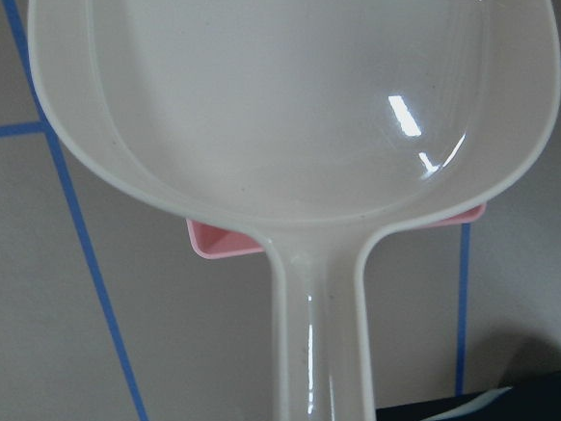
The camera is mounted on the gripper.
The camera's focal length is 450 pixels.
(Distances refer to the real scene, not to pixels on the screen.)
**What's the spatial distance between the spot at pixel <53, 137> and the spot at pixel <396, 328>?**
Approximately 16.6 inches.

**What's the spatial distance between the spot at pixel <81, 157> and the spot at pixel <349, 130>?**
Approximately 4.7 inches.

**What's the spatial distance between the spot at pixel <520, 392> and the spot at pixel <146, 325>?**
Approximately 19.0 inches.

